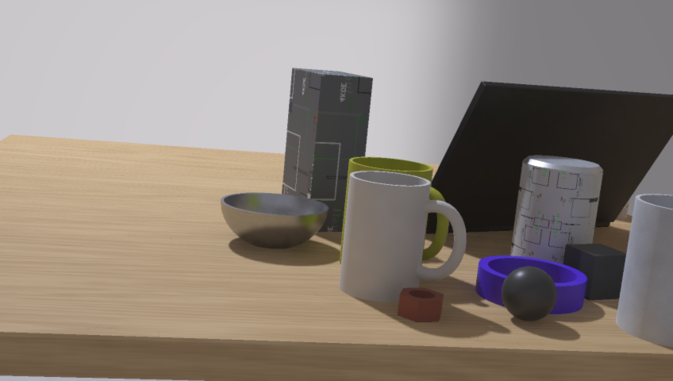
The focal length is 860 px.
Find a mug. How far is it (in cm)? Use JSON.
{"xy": [391, 236], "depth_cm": 68.3}
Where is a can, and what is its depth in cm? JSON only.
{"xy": [555, 206], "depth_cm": 78.6}
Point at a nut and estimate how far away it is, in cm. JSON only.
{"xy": [421, 305], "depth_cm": 64.9}
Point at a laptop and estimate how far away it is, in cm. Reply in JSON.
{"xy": [552, 130], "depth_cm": 91.9}
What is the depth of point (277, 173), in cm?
125.6
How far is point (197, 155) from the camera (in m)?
1.355
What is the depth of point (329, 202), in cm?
91.1
